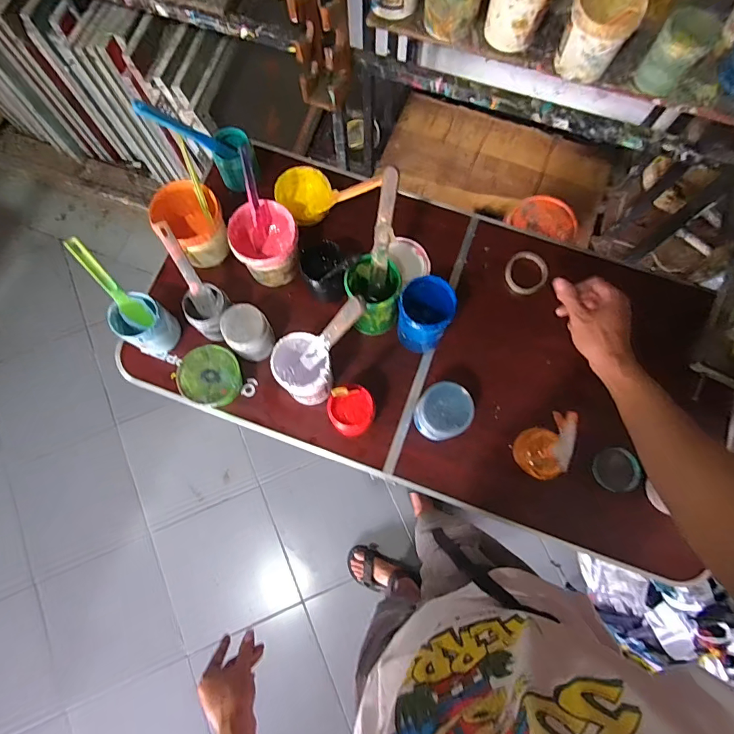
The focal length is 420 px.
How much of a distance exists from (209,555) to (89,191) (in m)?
1.486

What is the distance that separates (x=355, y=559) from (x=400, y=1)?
58.28 inches

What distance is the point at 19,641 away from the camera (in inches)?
52.34

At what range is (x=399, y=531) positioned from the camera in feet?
4.619

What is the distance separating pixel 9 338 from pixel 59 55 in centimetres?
101.8

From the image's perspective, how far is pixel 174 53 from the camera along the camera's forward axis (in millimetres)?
1089

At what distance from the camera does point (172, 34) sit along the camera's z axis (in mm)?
1131

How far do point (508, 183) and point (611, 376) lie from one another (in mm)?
1247

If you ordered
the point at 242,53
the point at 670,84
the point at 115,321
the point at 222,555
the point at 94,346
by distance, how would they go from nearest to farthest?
the point at 115,321
the point at 670,84
the point at 242,53
the point at 222,555
the point at 94,346

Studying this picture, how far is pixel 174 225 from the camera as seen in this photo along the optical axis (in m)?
0.845

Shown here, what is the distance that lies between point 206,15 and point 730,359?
1.313 meters

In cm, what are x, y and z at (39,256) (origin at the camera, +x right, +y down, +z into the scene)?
(-132.9, -44.5, 169.4)

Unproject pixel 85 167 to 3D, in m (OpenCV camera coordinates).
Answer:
(-1.083, -0.765, 1.619)

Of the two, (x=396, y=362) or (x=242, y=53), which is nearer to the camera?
(x=396, y=362)

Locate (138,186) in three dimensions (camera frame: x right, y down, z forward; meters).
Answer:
(-0.915, -0.719, 1.689)

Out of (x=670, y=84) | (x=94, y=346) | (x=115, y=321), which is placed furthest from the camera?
(x=94, y=346)

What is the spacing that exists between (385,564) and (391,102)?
1644 millimetres

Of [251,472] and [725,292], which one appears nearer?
[725,292]

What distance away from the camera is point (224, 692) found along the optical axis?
0.528 meters

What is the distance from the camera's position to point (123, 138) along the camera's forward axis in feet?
4.872

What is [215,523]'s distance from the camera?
4.654 ft

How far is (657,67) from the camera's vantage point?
83.4cm

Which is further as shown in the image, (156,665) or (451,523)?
(156,665)
